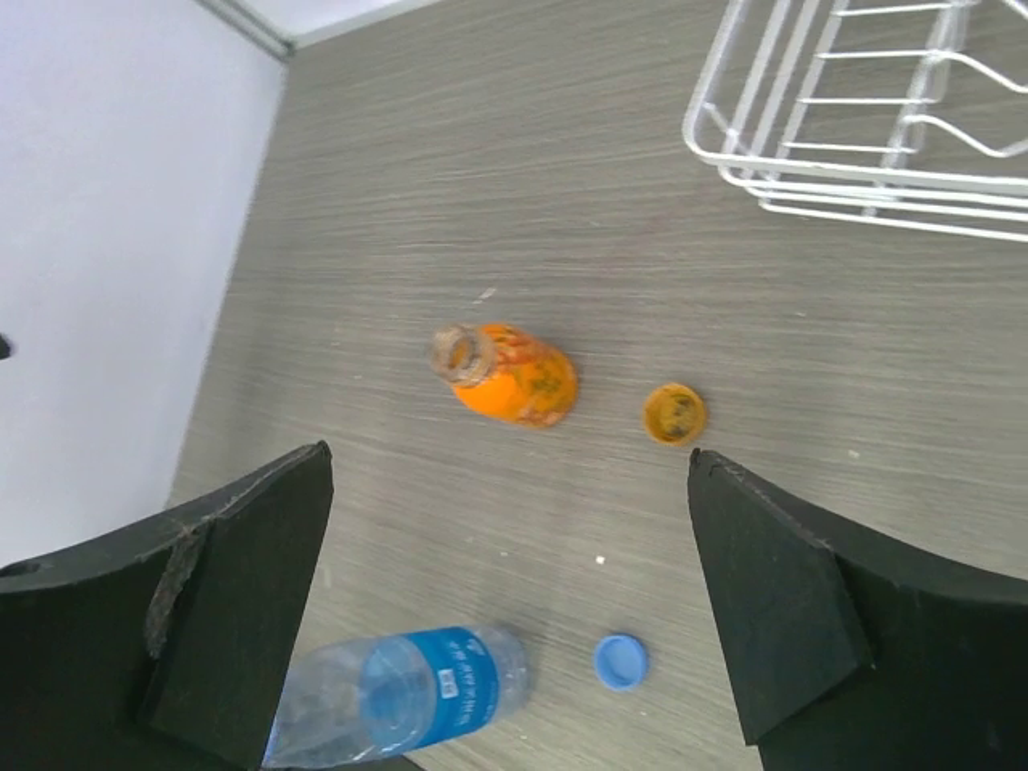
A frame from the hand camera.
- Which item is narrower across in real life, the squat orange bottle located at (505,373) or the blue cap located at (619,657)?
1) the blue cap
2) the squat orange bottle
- 1
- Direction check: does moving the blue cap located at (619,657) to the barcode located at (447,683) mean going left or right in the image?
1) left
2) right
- 1
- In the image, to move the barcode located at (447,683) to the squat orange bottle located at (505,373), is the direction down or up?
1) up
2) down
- 1
